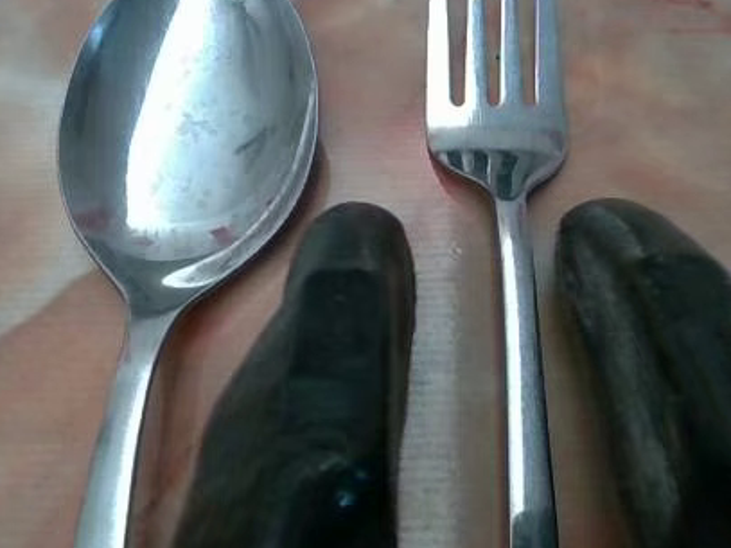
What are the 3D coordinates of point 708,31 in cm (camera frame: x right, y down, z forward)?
(6.6, -4.7, 13.7)

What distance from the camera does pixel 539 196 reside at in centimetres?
11.8

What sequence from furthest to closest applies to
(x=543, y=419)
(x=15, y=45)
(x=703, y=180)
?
(x=15, y=45) > (x=703, y=180) > (x=543, y=419)

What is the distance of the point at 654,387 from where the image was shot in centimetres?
7.4

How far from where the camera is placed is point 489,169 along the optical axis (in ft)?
0.38

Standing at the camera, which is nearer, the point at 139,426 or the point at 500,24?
the point at 139,426

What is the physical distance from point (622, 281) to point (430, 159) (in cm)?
4.6

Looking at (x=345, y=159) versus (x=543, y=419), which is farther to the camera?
(x=345, y=159)

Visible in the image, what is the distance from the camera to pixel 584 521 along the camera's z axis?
3.52 inches

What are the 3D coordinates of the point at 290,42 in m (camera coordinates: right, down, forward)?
(-0.014, -0.042, 0.131)

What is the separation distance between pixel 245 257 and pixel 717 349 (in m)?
0.07

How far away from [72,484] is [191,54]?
7.1 cm

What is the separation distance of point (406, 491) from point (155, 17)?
0.09 meters

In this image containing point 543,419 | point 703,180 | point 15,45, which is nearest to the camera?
point 543,419

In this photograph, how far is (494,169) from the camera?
0.382ft

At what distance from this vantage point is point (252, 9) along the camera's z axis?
0.13 metres

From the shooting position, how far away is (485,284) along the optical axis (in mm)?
109

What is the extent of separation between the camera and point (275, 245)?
0.11 meters

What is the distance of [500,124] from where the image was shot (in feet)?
0.40

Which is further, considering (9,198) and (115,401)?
(9,198)

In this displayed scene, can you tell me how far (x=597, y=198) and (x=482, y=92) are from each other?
0.03 m

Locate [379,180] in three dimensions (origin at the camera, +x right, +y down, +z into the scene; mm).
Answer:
(3, -15, 121)

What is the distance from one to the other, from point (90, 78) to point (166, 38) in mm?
15
